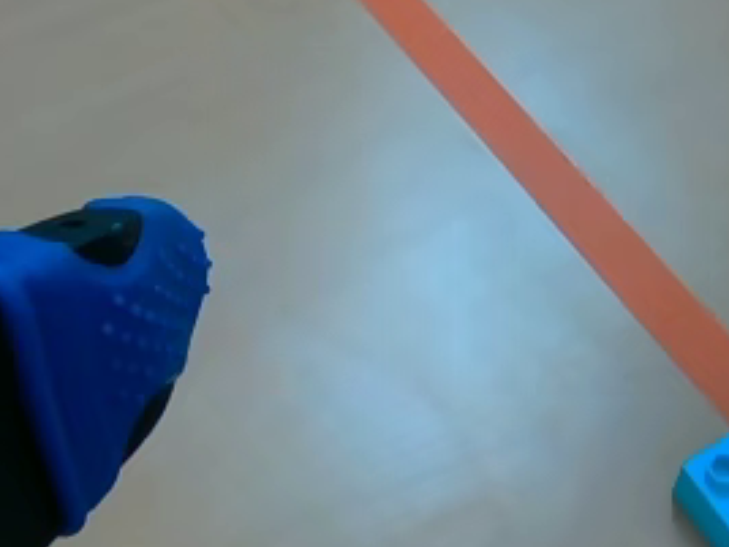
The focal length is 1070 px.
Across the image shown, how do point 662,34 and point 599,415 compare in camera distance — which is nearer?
point 599,415

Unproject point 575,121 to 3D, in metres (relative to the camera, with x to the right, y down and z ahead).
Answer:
(0.073, -0.053, 0.364)

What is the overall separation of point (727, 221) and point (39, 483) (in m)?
0.285

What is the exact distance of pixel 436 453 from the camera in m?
0.306

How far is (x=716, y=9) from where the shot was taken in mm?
388

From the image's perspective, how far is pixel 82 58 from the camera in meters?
0.389

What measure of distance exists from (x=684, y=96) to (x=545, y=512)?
0.161 metres

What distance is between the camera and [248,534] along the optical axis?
0.981 ft

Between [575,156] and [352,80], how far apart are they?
0.273 feet

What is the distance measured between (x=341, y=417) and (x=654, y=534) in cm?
9.4

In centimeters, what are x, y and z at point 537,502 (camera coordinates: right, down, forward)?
(4.8, 6.3, 29.7)

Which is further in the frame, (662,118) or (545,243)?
(662,118)

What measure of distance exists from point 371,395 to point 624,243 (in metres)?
0.094

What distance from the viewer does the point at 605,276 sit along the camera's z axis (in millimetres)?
332

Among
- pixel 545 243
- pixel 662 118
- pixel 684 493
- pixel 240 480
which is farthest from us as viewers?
pixel 662 118

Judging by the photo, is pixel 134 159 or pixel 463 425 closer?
pixel 463 425

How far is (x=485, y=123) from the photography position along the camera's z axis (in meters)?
0.365

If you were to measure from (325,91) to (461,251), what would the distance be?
3.16 inches

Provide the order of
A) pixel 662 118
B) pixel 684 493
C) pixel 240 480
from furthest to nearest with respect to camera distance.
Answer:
pixel 662 118 → pixel 240 480 → pixel 684 493

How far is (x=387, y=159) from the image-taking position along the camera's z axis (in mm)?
360

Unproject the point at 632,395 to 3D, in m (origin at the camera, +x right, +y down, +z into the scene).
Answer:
(0.079, 0.036, 0.311)

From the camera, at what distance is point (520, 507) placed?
0.297 meters

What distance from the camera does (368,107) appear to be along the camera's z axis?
0.371 metres
